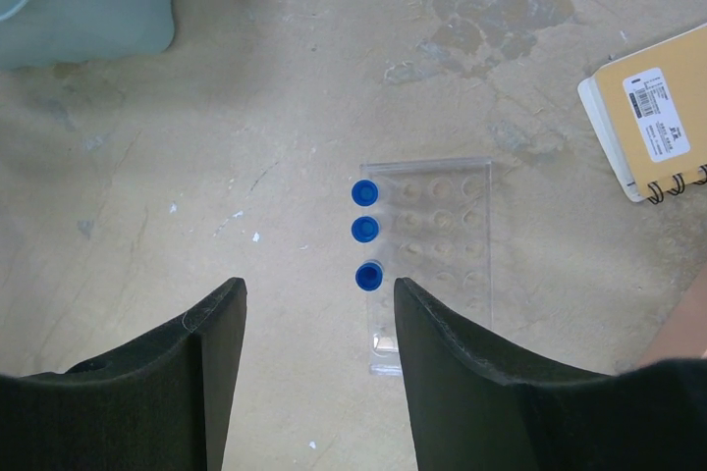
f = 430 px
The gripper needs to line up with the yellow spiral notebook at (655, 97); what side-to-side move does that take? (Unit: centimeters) It comes to 18.7 cm right.
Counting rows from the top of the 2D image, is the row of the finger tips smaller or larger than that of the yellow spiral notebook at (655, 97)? The row number is larger for the finger tips.
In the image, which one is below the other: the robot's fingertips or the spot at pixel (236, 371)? The spot at pixel (236, 371) appears below the robot's fingertips in the image.
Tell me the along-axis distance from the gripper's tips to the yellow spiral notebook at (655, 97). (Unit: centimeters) The yellow spiral notebook at (655, 97) is 12.9 cm ahead.
